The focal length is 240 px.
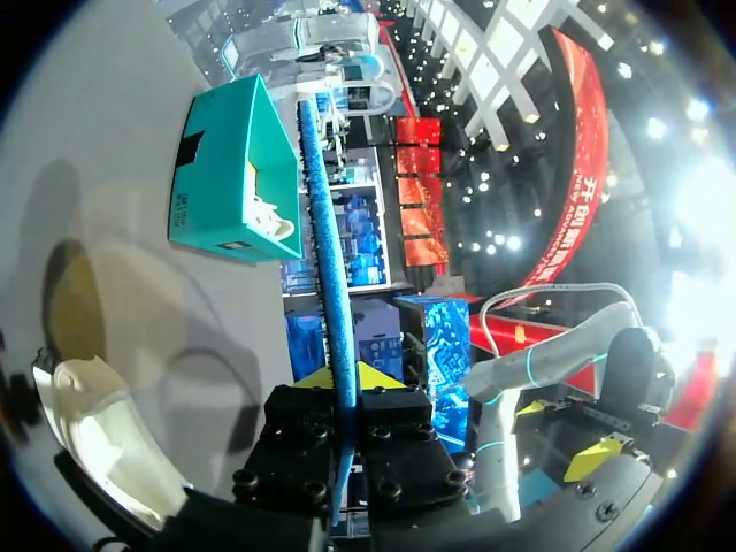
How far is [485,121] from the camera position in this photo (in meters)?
3.926

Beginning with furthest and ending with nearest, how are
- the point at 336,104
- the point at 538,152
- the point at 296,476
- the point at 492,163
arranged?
the point at 336,104, the point at 492,163, the point at 538,152, the point at 296,476

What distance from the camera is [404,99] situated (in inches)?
234.95

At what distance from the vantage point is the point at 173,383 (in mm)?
248

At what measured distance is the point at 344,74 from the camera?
4.227 m

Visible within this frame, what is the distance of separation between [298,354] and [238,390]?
7.251 feet

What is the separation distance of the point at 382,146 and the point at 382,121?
931mm

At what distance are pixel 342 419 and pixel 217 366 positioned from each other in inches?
16.72

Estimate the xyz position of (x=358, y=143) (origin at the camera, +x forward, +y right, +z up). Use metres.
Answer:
(6.270, -0.070, 3.804)

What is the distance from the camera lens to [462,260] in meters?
6.083

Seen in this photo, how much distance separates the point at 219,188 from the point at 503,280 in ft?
18.399

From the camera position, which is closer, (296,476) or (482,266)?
(296,476)

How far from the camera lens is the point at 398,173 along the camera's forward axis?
627.1cm

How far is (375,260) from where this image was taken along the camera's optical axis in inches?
247.19

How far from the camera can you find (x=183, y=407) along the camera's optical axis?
0.832ft

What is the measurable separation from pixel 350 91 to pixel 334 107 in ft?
2.002

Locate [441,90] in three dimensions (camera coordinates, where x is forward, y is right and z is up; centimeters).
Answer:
(528.4, 234.0, 539.7)

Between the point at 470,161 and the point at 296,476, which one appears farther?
the point at 470,161

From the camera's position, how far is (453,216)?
20.376 ft

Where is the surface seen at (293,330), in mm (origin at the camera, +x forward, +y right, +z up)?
(2573, -737, -606)

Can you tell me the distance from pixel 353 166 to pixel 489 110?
3.891m

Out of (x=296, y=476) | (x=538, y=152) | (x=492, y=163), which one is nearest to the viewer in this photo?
(x=296, y=476)

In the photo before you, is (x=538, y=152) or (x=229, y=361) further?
(x=538, y=152)
